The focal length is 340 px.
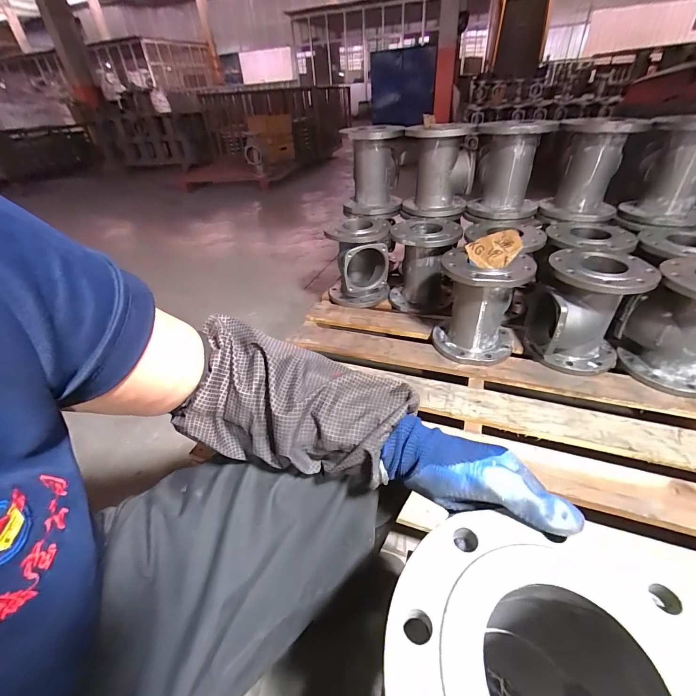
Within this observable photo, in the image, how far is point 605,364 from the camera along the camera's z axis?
84.7 centimetres

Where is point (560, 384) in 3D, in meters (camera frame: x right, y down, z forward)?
(0.509, 0.087, 0.827)

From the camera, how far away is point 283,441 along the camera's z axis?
29.9cm

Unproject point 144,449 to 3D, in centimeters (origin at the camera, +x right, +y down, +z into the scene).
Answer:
(-53.8, 26.8, 91.0)

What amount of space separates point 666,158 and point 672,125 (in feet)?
0.317

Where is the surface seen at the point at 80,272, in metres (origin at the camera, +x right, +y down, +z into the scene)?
(-0.151, -0.043, 0.194)

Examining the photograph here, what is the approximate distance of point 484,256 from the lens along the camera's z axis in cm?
83.6

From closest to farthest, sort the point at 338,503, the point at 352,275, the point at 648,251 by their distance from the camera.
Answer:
the point at 338,503
the point at 648,251
the point at 352,275

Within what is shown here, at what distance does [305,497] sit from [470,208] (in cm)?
105.5

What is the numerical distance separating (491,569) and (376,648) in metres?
0.458

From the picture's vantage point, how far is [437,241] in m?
0.960

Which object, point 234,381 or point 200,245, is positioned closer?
point 234,381

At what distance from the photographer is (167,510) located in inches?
13.37

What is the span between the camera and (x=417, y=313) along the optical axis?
111.4 cm

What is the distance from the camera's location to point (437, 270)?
105.7cm

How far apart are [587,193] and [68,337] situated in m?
1.213

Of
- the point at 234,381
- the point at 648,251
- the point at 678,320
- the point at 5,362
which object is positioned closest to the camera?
the point at 5,362

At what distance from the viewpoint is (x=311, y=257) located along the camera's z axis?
185.6 centimetres

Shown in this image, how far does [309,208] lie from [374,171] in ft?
4.720

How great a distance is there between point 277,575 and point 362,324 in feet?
2.721

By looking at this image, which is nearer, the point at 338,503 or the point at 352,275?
the point at 338,503

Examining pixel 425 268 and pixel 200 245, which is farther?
pixel 200 245

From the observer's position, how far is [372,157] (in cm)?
108.9
